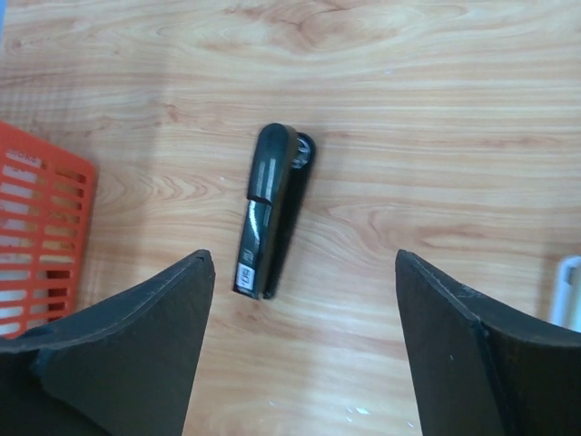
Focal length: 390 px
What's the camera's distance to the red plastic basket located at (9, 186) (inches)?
Roughly 12.9 in
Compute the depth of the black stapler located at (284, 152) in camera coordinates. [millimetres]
Roughly 305 mm
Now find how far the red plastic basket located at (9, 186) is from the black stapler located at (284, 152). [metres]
Roughly 0.238 m
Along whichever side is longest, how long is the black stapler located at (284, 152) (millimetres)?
Roughly 140 mm
